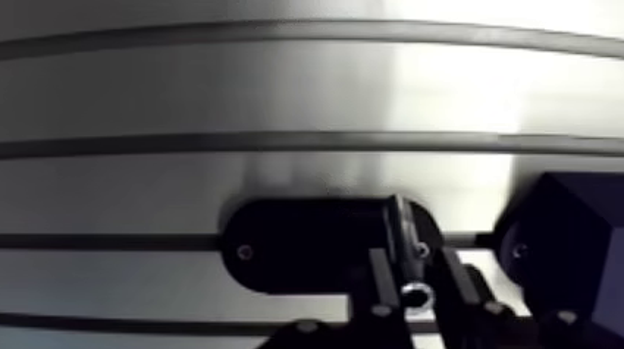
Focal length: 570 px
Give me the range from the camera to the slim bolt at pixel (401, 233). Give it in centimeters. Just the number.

18.5

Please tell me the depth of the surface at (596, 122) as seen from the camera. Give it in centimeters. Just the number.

25.2

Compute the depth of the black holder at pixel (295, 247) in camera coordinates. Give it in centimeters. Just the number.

25.4

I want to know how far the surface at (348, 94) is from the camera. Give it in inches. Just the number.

9.8

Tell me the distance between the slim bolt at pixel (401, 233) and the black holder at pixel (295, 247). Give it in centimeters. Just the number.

7.9

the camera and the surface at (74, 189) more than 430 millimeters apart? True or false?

false

